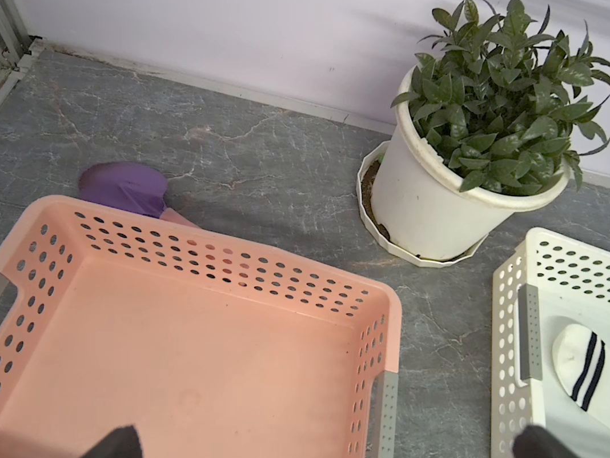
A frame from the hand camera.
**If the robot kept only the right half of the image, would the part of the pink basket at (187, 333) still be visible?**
no

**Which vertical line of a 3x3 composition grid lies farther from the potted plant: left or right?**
left

